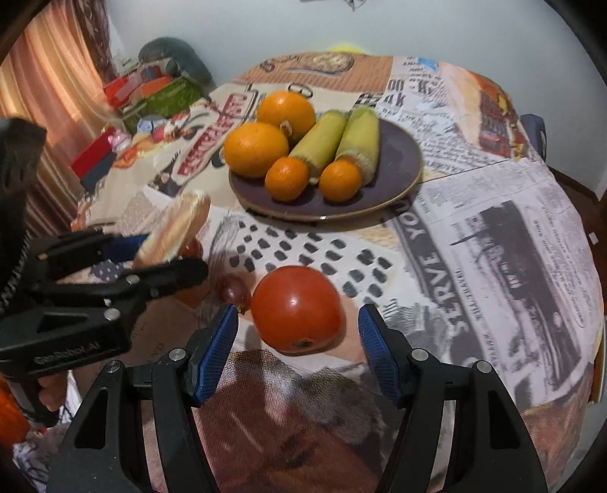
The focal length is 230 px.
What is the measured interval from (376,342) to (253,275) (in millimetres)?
104

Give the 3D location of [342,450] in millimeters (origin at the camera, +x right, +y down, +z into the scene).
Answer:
(25, 108, 91)

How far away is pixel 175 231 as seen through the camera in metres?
0.109

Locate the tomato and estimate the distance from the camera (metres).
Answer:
(295, 307), 0.108 metres

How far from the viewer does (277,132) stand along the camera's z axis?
0.203 m

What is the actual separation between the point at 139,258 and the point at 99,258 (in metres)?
0.043

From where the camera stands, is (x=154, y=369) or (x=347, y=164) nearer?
(x=154, y=369)

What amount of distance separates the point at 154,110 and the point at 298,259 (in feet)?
4.877

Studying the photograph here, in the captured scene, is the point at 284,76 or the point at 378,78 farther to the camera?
the point at 284,76

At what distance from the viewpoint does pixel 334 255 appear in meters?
0.164

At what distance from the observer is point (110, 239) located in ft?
0.412

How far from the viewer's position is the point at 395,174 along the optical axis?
0.618 feet

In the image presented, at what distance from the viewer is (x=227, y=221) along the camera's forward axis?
0.210 meters

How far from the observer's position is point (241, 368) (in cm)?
12.6

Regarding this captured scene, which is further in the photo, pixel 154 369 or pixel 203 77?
pixel 203 77

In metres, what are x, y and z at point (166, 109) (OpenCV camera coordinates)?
(-0.802, -0.875, 1.092)

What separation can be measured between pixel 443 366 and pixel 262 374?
97mm

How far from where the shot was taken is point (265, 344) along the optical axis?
13.4cm
